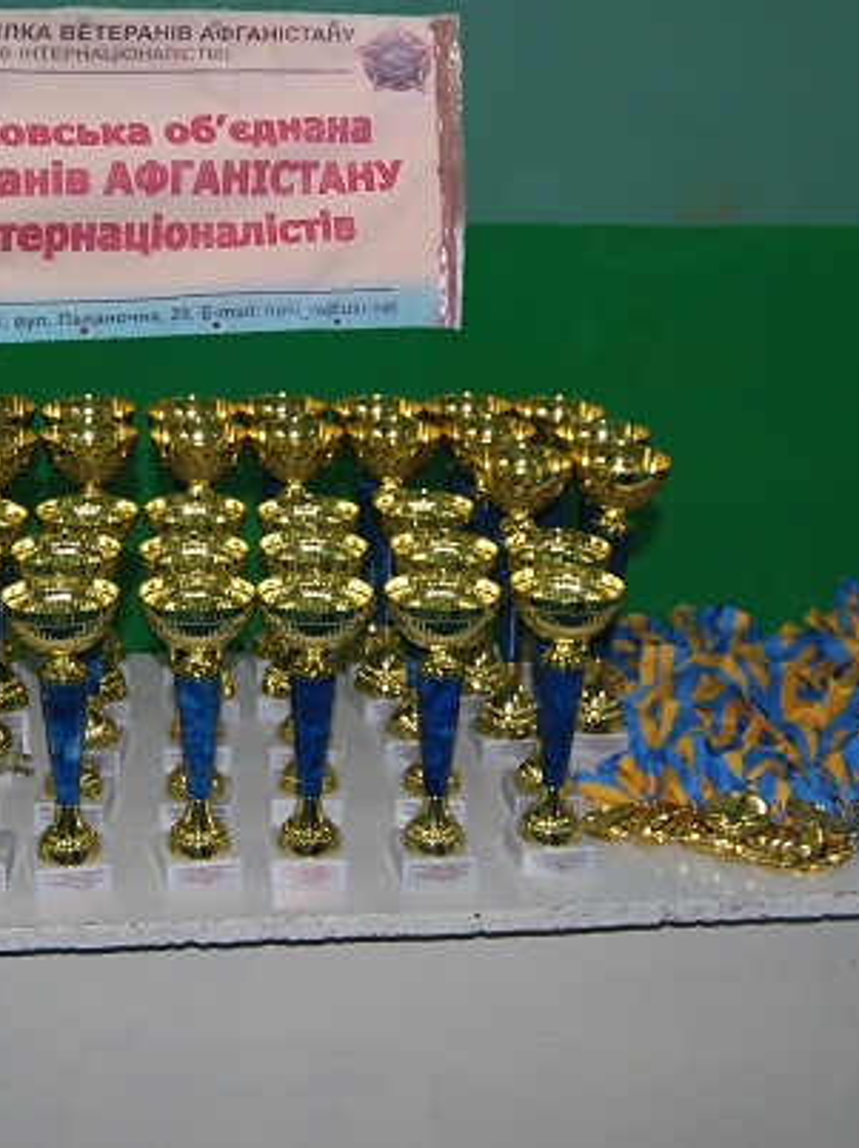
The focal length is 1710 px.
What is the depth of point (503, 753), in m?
1.786
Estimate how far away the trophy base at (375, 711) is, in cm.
167.7
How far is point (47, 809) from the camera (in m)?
1.441
